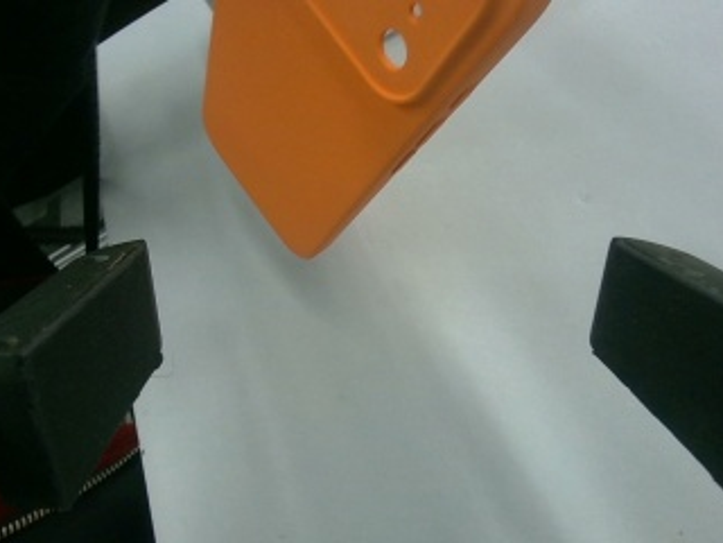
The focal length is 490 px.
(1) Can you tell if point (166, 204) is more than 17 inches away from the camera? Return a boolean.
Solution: False
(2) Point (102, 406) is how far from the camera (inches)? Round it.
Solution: 3 inches
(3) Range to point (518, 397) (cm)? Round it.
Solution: 20 centimeters
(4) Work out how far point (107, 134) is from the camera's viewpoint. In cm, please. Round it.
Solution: 39 centimeters
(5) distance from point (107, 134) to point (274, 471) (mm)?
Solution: 312 millimeters
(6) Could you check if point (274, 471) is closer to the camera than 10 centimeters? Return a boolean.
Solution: False
